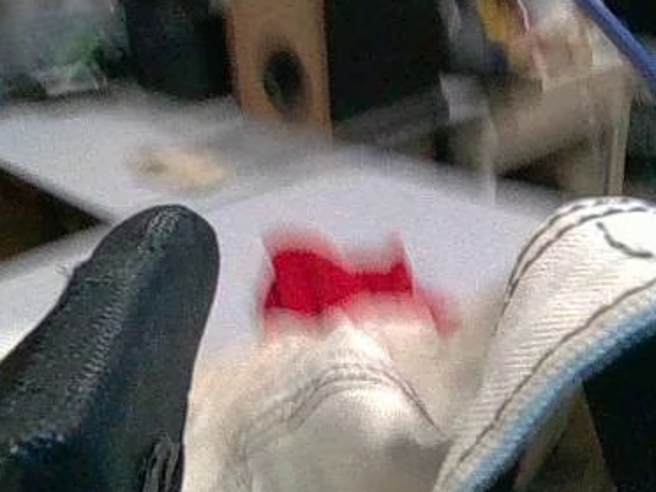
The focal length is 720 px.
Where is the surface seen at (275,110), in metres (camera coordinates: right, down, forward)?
(-0.080, -0.202, 1.047)

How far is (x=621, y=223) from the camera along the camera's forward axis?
0.09 meters

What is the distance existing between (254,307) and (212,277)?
0.50 metres

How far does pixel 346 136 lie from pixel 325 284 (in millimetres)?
473

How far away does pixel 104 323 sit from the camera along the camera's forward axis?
68 millimetres

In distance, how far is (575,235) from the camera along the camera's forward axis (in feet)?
0.29

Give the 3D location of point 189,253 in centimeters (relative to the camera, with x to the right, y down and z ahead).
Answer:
(-1.8, 0.1, 9.2)

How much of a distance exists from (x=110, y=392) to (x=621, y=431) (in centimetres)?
5.1

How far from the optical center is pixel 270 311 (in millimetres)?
562

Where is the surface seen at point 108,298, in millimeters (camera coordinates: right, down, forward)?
(-23, 5, 72)

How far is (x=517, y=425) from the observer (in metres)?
0.07

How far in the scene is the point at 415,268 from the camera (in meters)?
0.64

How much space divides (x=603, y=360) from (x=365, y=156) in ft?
2.79

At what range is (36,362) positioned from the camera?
0.214 feet

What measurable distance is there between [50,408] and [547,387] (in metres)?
0.04

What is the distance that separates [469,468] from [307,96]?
0.95 m

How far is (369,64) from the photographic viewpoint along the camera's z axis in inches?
38.57

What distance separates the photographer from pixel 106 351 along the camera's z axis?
65 mm
